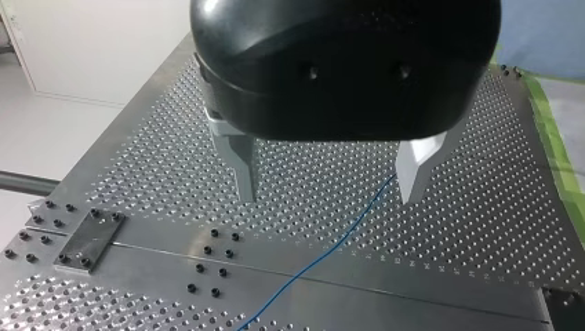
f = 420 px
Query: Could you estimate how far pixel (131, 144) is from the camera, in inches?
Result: 28.3 in
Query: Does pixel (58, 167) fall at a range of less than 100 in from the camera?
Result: yes
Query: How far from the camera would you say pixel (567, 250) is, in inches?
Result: 24.3 in
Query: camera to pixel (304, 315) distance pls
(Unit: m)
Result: 0.507 m
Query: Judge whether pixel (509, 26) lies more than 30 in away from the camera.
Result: yes
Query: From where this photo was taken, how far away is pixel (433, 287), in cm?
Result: 55.2 cm
